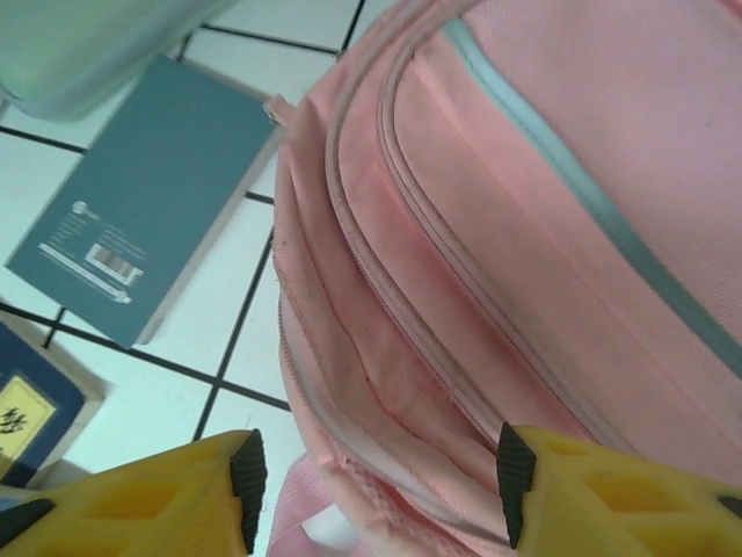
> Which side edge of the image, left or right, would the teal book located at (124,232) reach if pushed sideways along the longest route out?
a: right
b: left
a: right
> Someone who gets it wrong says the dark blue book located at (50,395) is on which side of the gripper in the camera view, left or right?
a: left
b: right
b: right
